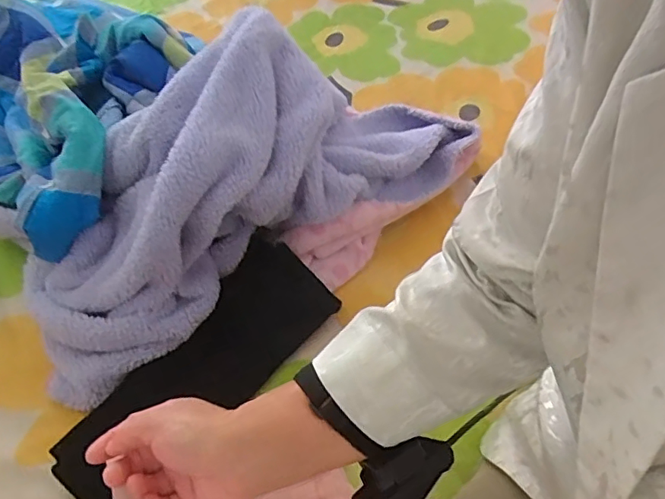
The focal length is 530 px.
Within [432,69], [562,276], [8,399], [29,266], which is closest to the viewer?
[562,276]

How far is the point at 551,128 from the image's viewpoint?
255 millimetres

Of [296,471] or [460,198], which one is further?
[460,198]

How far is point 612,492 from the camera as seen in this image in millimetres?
264

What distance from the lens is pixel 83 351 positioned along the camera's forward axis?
61.1 centimetres

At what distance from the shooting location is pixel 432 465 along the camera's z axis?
1.148 feet

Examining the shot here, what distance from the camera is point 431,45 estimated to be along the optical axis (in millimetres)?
1084

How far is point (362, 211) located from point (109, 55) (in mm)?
461

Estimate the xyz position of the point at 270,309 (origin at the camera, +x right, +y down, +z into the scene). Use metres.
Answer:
(-0.078, 0.075, 0.669)

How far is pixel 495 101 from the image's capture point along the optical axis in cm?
93.7

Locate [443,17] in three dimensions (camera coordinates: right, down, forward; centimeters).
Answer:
(23.5, -49.4, 114.0)

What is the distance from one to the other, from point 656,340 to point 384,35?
1.004m

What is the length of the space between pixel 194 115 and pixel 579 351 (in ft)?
1.532

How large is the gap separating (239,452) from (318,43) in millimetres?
947

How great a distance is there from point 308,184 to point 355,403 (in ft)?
1.317

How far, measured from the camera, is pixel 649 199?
0.674ft

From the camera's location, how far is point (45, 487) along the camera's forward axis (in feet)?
1.822

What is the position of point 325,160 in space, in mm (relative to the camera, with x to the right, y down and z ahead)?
(-9, -116, 696)

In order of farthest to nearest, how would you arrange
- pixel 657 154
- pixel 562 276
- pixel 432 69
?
pixel 432 69, pixel 562 276, pixel 657 154

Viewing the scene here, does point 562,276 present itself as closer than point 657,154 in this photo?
No

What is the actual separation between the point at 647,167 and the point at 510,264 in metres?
0.111

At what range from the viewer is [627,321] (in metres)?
0.236
